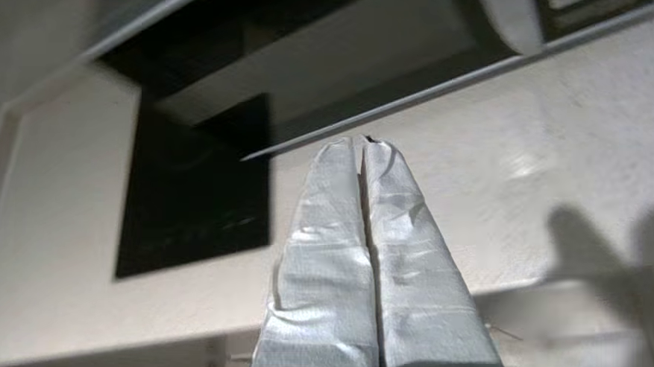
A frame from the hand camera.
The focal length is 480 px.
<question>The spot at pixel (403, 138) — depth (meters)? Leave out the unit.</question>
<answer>0.531</answer>
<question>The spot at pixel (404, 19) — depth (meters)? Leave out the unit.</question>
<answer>0.420</answer>
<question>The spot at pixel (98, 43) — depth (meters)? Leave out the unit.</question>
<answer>0.419</answer>
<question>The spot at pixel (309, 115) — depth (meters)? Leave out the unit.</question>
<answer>0.535</answer>
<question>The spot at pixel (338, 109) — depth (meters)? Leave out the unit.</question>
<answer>0.529</answer>
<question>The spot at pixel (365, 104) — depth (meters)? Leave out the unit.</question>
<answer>0.522</answer>
